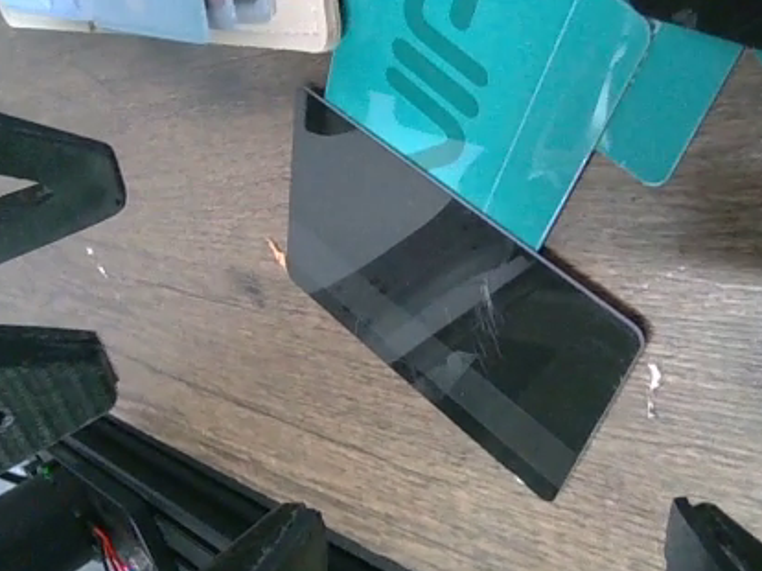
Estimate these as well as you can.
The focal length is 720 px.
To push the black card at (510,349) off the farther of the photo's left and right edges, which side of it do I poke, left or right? right
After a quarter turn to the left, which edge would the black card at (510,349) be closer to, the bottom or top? top
